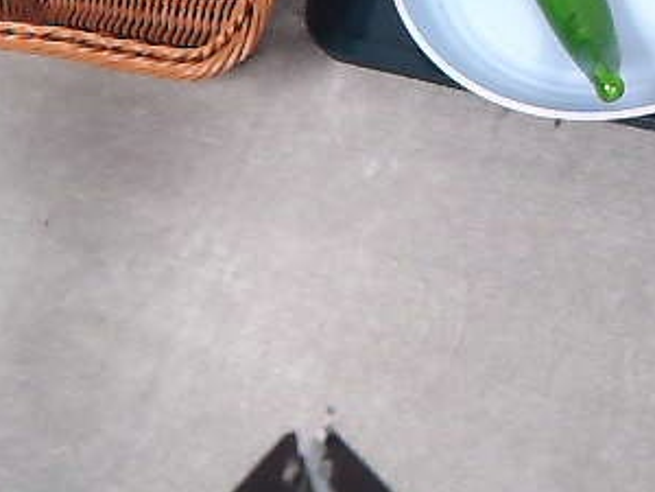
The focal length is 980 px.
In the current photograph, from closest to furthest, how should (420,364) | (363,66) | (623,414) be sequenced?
(623,414)
(420,364)
(363,66)

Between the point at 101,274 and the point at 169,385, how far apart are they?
0.234ft

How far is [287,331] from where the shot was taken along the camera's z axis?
1.490 feet

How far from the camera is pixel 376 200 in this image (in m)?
0.458

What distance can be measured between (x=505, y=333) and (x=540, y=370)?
2.2 cm

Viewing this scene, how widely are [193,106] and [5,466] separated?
203 millimetres

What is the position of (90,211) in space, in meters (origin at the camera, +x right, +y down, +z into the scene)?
(-0.123, -0.018, 0.508)

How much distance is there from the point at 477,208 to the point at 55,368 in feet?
0.729

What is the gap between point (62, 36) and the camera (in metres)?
0.463

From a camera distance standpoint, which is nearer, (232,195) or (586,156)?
(586,156)

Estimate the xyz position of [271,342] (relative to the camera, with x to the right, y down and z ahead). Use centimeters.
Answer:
(-2.6, 4.5, 45.5)

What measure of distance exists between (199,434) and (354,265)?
106 mm

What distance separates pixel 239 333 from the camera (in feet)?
1.514

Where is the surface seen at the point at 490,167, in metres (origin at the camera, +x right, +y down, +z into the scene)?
(0.073, -0.035, 0.444)

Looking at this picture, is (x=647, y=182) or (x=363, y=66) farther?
(x=363, y=66)

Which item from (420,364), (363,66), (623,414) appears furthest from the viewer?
(363,66)

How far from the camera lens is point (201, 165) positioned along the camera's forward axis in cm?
49.3

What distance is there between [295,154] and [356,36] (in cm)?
6.4

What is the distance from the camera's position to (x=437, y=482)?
0.413m

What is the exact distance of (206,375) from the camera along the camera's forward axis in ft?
1.512

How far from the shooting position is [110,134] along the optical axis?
1.693ft

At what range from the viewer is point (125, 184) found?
0.505 metres
